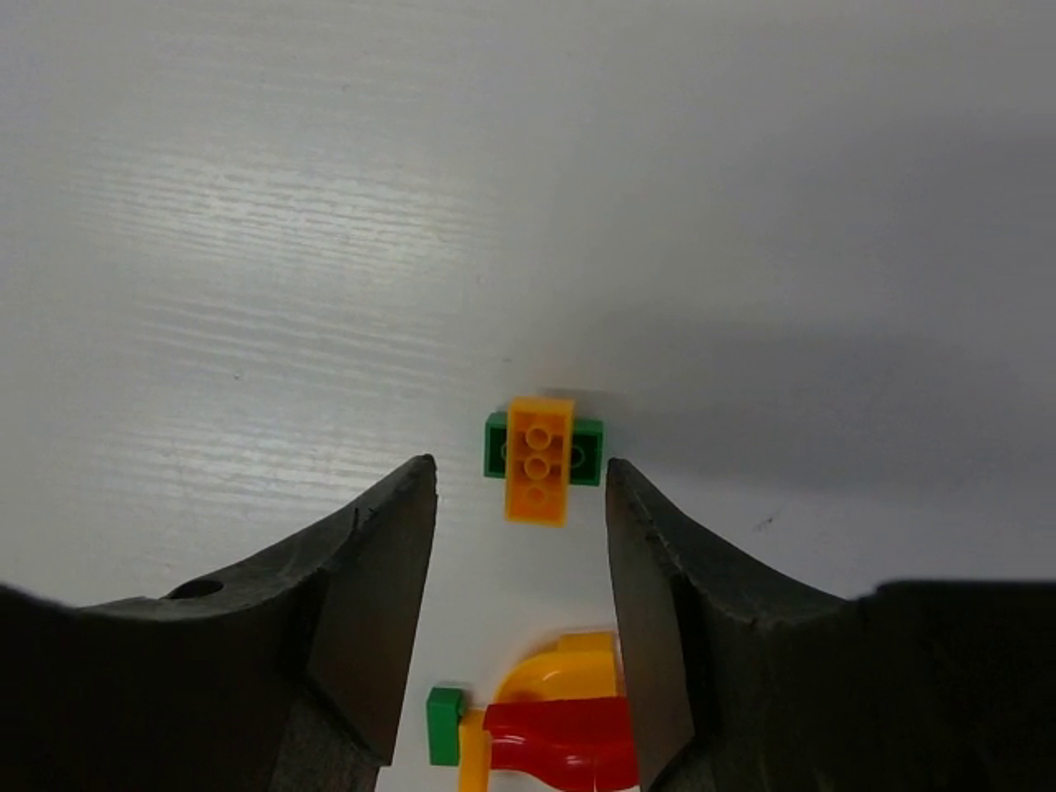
Query: Say which is more distant from the camera: the dark green brick at (584, 449) or the tiny green cube.
[A] the tiny green cube [B] the dark green brick
Result: A
Query: teleop here, will the orange studded brick at (542, 459) fit between the pads at 31 millimeters open?
[A] No [B] Yes
Result: B
Query: In three-dimensional space, how far apart are the dark green brick at (584, 449) and the orange studded brick at (542, 459)?
Result: 14 millimeters
